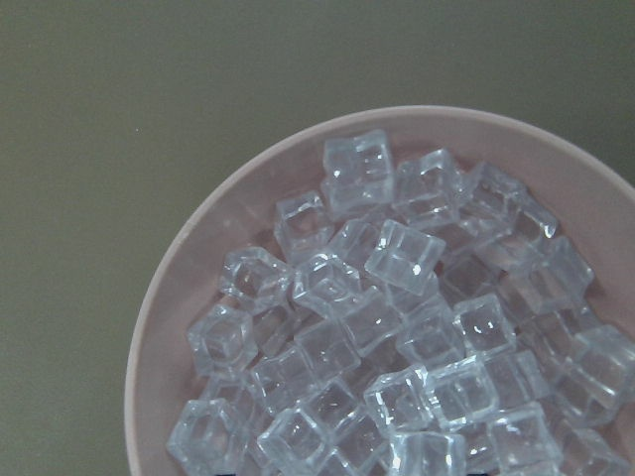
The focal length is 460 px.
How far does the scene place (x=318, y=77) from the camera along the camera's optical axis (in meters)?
0.259

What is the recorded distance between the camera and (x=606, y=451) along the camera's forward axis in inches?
6.99

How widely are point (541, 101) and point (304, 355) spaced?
0.184m

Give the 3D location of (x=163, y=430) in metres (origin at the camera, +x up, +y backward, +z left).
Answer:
(-0.070, -0.169, 0.057)

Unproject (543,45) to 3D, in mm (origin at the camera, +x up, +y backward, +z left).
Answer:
(107, -250, -123)

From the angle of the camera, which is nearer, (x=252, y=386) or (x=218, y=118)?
(x=252, y=386)

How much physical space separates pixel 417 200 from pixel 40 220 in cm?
21.5

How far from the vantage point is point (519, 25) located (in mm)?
252

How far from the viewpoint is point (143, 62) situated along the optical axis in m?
0.267

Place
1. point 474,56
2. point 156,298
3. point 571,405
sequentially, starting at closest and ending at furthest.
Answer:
point 156,298, point 571,405, point 474,56

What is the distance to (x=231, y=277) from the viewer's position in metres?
0.196

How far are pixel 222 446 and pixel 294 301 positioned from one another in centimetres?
6.3

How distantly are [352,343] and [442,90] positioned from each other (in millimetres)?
147

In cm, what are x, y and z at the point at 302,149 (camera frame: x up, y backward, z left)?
(3.3, -16.5, 0.6)

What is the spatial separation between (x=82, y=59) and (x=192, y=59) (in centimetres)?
6.7

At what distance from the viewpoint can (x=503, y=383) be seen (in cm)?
19.0

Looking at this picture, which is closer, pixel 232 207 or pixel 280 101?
pixel 232 207

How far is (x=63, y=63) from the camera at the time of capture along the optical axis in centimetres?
27.1

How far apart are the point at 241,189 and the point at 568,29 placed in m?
0.208

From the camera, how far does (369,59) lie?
0.257 m

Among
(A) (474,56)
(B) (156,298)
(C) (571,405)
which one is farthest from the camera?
(A) (474,56)

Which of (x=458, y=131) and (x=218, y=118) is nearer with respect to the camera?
(x=458, y=131)

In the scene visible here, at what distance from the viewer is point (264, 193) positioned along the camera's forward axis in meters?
0.177
